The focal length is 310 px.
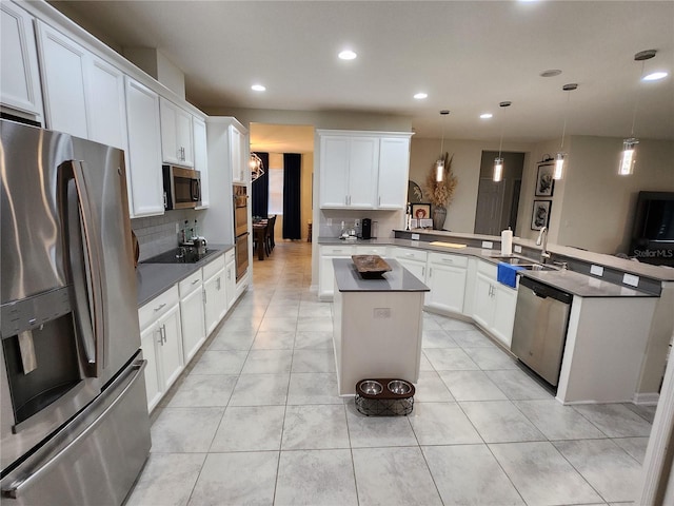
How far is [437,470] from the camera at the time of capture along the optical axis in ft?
5.83

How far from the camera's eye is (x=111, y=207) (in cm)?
143

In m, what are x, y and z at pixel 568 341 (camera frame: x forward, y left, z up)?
(2.36, -1.73, -0.66)

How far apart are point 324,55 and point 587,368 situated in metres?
3.26

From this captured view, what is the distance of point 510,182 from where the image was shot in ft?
23.4

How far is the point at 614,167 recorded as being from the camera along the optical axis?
19.2 ft

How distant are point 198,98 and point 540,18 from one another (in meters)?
3.80

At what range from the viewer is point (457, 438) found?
79.7 inches

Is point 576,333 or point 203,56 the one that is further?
point 203,56

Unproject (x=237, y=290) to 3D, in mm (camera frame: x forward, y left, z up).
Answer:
(4238, 1342, -504)

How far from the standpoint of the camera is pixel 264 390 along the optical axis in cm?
248

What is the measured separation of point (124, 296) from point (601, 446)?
2915mm

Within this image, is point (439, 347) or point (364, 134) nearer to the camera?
point (439, 347)

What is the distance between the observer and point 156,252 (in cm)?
316

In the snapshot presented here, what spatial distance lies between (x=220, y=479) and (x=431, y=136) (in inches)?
252

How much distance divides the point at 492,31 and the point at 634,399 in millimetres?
2946

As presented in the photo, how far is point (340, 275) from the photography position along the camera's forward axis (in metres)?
2.62

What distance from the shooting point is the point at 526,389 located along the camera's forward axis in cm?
257

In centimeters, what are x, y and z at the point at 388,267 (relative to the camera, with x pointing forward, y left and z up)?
(259, -42, -12)

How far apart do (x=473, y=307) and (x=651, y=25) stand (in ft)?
9.09

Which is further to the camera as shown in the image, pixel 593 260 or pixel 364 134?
pixel 364 134

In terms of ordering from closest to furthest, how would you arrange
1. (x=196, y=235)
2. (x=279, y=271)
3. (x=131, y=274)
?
1. (x=131, y=274)
2. (x=196, y=235)
3. (x=279, y=271)

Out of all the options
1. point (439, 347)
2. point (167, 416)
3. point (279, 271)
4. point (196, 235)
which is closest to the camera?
point (167, 416)
